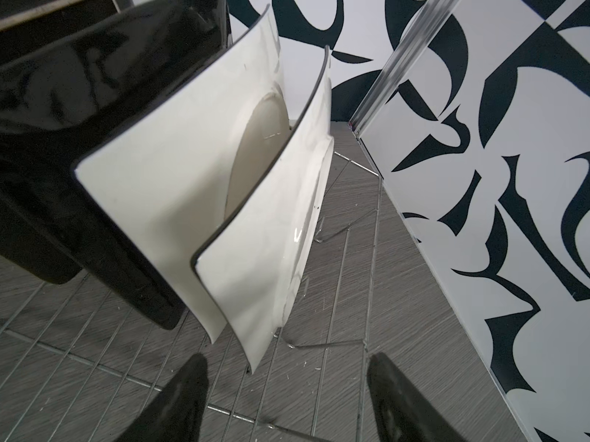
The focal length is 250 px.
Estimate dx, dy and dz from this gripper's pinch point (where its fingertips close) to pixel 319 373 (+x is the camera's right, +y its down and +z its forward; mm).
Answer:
(32, 122, 205)

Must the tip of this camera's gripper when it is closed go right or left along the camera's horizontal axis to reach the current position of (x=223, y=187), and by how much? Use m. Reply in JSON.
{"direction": "left", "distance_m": 0.038}

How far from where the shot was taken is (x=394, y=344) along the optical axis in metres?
0.358

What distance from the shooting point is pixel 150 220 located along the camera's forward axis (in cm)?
10.2

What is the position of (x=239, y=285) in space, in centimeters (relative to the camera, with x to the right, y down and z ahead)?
(-2.5, 2.6, 10.7)

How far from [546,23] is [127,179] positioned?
529 millimetres

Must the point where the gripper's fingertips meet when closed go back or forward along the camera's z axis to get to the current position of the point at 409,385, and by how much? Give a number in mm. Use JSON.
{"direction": "back", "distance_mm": 21}

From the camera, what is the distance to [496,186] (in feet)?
1.365

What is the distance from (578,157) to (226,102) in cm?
45.9

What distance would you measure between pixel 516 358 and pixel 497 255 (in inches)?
6.64

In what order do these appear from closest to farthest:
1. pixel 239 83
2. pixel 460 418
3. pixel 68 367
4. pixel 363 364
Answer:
pixel 239 83
pixel 68 367
pixel 363 364
pixel 460 418

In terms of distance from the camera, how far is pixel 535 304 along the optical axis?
39.4 cm

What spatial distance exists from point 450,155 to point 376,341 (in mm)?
347

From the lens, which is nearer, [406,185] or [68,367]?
[68,367]

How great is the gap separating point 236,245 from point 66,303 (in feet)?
0.827

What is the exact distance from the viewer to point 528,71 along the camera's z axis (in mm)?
364

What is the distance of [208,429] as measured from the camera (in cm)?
7.7

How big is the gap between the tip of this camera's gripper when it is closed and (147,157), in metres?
0.093

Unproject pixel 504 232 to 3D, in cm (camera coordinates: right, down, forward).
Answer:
(34.5, 1.9, 41.5)

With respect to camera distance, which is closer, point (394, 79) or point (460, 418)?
point (460, 418)

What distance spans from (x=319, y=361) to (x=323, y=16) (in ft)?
1.561

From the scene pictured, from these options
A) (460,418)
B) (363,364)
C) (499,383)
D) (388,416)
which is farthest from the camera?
(499,383)

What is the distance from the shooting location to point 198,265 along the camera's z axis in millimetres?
84

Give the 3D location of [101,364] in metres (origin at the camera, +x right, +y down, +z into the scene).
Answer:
(-0.182, 0.126, 0.228)

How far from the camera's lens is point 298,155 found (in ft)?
0.425

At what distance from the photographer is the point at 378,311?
1.228 ft
